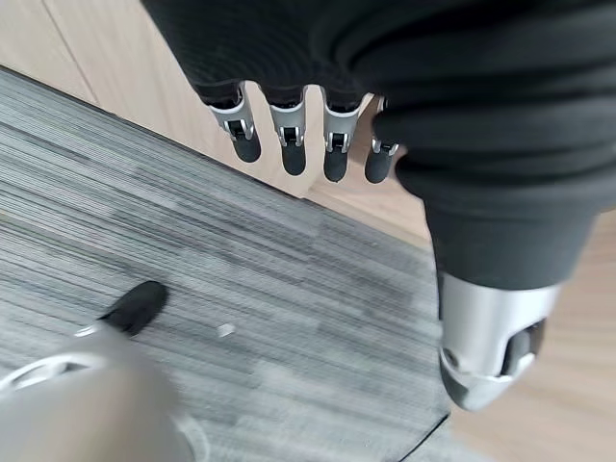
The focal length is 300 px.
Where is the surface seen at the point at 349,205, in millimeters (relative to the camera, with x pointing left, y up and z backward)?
(-82, 98, -698)

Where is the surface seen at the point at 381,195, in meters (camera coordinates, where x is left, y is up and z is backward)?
(-0.160, 0.124, -0.721)

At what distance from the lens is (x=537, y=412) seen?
18.92 inches

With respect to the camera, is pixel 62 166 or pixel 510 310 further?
pixel 62 166

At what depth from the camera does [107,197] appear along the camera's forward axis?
593mm

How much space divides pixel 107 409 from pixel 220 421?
0.41 meters

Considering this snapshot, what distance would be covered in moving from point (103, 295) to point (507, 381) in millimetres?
654

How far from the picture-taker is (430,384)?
0.71 metres

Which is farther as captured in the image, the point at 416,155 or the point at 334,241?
the point at 334,241

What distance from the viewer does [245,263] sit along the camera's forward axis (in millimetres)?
648

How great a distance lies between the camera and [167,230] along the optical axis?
2.015 ft

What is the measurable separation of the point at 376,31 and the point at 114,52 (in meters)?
0.53

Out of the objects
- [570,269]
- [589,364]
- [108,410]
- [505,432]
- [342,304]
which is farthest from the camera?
[342,304]

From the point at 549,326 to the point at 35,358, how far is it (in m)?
0.86

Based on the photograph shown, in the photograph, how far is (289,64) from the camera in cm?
7.0

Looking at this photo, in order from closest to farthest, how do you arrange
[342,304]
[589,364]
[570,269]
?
[570,269]
[589,364]
[342,304]

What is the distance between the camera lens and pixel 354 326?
27.04 inches

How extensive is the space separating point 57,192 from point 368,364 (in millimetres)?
712

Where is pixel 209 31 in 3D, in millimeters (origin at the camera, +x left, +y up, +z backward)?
(22, 46, -64)

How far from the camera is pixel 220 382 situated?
58.6cm

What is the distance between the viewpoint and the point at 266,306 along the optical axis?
64.1cm

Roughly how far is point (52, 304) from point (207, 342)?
0.893 ft

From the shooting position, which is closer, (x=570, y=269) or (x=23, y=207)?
(x=570, y=269)
